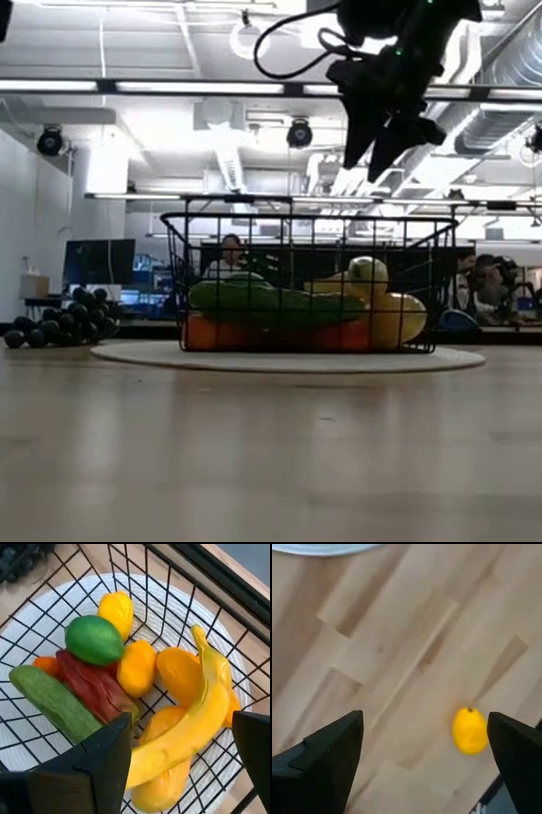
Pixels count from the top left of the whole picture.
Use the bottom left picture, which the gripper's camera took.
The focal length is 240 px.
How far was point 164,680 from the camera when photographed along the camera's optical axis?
0.881 ft

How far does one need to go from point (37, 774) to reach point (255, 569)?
4.706ft

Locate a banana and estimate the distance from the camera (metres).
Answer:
(198, 720), 0.215 metres

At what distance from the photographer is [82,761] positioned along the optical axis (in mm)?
64

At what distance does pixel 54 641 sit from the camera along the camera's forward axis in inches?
14.22

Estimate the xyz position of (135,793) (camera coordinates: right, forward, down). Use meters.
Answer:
(0.001, 0.259, 0.122)

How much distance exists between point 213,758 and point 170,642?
160mm

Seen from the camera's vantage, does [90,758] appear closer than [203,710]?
Yes

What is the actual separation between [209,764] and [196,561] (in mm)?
273

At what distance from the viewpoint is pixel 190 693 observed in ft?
0.81

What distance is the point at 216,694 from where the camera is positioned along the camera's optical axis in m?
0.21

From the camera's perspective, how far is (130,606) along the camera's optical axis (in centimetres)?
30.7

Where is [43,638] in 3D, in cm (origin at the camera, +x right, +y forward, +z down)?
(-13.3, 37.1, -5.9)

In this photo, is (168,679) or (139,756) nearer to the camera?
(139,756)

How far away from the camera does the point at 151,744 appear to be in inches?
8.67

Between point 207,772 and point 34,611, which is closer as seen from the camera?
point 207,772

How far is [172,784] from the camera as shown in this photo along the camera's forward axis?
0.807 feet

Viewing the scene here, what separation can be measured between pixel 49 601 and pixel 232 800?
14.75 inches
